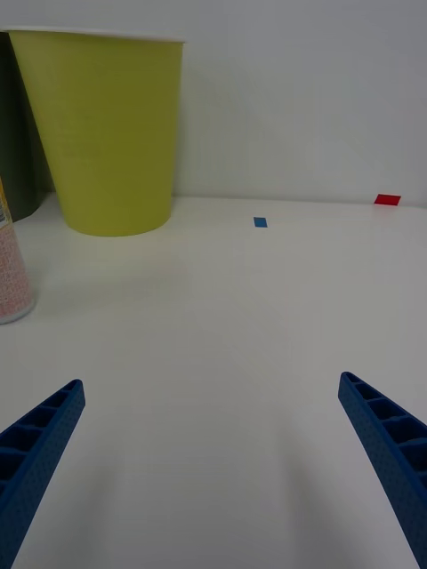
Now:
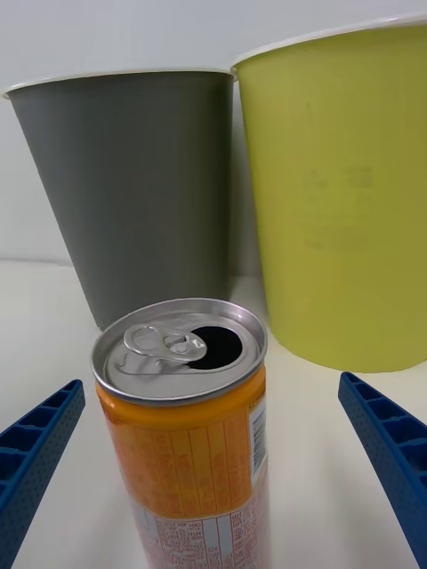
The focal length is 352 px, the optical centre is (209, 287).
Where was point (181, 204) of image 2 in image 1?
out of view
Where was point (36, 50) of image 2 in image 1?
out of view
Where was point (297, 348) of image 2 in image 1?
[77, 227]
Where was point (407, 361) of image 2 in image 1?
[140, 230]
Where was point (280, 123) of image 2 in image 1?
[38, 76]
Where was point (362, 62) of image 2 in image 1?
[71, 50]
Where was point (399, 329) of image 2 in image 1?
[129, 208]
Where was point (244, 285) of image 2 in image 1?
[54, 198]
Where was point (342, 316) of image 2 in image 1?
[95, 201]
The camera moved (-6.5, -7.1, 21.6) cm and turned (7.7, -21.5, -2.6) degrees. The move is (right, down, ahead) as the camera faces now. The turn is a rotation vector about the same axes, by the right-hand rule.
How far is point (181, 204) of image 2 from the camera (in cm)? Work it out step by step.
Same point in image 1: out of view, so can't triangulate
Depth ≈ 29.2 cm
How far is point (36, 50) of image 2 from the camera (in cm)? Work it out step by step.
Same point in image 1: out of view, so can't triangulate
Depth ≈ 43.8 cm
